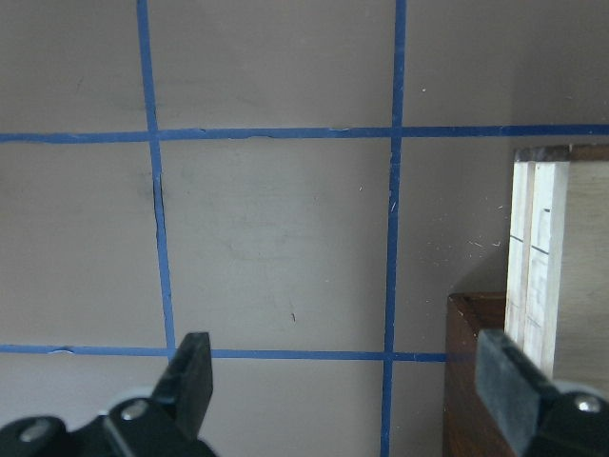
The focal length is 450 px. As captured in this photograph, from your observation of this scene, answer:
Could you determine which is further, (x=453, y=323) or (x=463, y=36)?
(x=453, y=323)

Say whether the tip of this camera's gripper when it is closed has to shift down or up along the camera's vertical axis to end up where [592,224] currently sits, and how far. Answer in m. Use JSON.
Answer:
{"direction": "up", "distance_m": 0.041}

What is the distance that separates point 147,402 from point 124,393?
0.462 m

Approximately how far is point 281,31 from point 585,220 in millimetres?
301

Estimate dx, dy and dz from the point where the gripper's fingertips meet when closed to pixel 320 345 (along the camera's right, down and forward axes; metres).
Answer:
(-0.003, 0.088, 0.320)

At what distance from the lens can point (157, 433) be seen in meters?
0.088

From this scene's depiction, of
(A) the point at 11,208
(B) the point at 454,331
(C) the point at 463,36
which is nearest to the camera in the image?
(C) the point at 463,36

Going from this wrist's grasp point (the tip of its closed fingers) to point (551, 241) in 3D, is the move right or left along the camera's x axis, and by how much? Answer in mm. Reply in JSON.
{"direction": "right", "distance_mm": 134}

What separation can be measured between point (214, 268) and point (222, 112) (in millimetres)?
159

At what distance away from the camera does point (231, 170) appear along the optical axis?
0.444 m

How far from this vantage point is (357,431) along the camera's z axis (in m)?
0.500

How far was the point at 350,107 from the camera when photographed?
0.424 metres

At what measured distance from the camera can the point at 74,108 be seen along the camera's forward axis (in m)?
0.438

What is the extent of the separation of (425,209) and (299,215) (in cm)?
12.6

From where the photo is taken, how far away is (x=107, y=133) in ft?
1.450

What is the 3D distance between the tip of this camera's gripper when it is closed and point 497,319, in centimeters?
28.7

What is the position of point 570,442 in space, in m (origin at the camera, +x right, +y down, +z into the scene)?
(0.046, 0.038, 0.079)

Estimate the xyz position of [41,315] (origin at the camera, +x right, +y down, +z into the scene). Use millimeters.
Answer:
(-299, 97, 490)

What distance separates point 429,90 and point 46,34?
0.369m

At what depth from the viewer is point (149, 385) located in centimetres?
49.8

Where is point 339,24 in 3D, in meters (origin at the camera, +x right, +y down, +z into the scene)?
(0.025, -0.187, 0.409)

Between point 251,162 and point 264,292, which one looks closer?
point 251,162

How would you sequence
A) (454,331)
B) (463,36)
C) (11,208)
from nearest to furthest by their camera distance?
(463,36) < (454,331) < (11,208)

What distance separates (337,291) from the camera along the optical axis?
0.465m

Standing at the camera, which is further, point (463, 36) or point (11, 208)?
point (11, 208)

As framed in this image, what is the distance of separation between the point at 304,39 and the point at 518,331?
0.309 metres

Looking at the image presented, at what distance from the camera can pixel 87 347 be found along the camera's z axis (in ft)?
1.626
